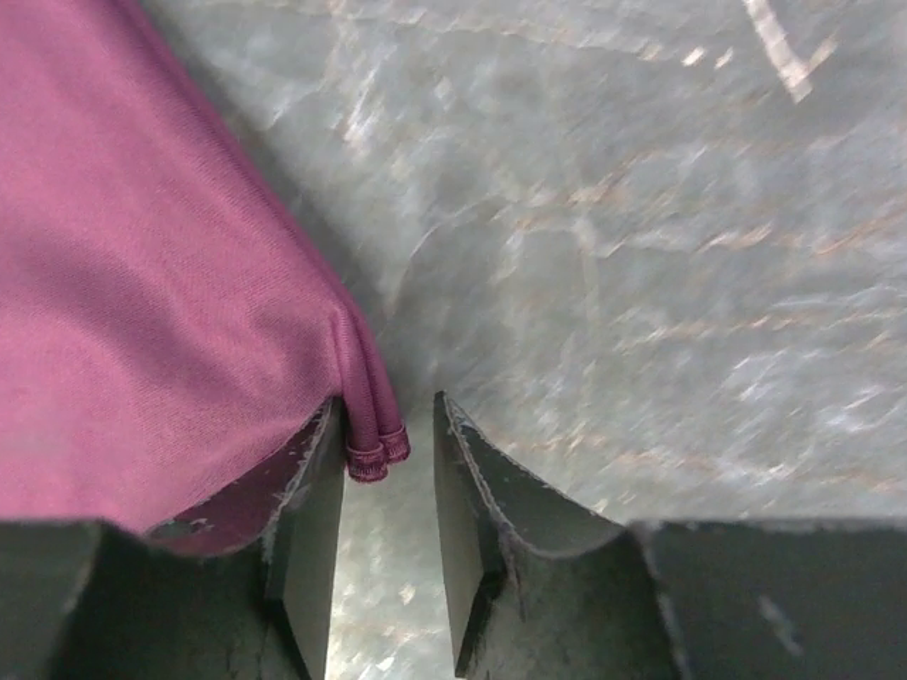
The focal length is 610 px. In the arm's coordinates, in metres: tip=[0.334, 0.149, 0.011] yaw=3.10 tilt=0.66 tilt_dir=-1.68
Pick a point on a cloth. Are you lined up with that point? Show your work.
Cloth: at (82, 332)
Spot straight below the gripper: (388, 408)
Error right in the picture ≈ -0.074 m
Error up in the picture ≈ 0.019 m
Picture right, in the arm's axes = (cos(yaw), sin(yaw)) = (cos(3.10), sin(3.10)) = (-0.999, 0.042)
Picture up, in the arm's axes = (-sin(yaw), cos(yaw)) = (-0.042, -0.999)
Move = error right × picture right + error up × picture up = -0.074 × (-0.999, 0.042) + 0.019 × (-0.042, -0.999) = (0.073, -0.022) m
Goal = tip + move = (0.334, 0.149) + (0.073, -0.022) = (0.407, 0.127) m
Distance to move = √(0.073² + (-0.022)²) = 0.076 m
Lined up (within 0.02 m)? 0.076 ≥ 0.02, so no
